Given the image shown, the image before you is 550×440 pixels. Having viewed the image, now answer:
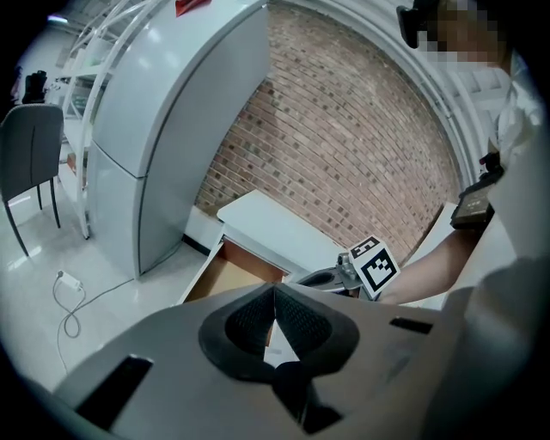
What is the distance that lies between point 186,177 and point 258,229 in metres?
0.560

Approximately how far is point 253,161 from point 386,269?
3.006 feet

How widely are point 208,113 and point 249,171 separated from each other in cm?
46.9

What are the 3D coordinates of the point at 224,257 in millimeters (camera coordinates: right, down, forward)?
(-220, 160, 529)

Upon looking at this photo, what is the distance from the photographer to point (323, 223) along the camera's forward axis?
1007 millimetres

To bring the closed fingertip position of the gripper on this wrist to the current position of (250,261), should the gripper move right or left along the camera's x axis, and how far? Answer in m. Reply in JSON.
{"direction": "left", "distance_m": 0.111}

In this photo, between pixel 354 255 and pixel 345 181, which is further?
pixel 345 181

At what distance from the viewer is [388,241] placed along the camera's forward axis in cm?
106.7

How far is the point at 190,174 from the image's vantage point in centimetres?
64.5

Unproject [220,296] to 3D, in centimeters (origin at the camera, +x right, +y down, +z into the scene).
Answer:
(-3.5, 4.9, 7.3)

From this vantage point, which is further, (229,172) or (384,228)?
(384,228)

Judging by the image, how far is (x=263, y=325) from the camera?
0.080 m

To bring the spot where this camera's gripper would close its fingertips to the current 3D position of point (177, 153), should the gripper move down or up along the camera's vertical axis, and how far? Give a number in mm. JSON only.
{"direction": "up", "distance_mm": 346}

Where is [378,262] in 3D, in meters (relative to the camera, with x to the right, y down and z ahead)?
(0.158, 0.064, 0.163)

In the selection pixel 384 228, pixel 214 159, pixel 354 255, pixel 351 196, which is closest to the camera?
pixel 354 255

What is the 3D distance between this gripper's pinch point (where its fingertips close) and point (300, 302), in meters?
0.040

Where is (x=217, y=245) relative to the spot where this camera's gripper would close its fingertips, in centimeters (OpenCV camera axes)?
(-22.3, 3.9, 34.6)

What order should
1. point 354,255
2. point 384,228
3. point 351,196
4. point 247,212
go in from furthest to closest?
point 384,228, point 351,196, point 247,212, point 354,255

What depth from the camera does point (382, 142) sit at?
2.506 feet

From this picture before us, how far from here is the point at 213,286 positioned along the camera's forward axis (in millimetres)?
434

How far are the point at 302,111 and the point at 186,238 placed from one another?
1388 millimetres

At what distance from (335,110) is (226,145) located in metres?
0.826

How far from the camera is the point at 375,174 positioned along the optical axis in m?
0.857

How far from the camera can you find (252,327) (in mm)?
69

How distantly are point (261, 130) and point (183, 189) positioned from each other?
0.638m

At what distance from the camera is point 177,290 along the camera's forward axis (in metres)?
0.703
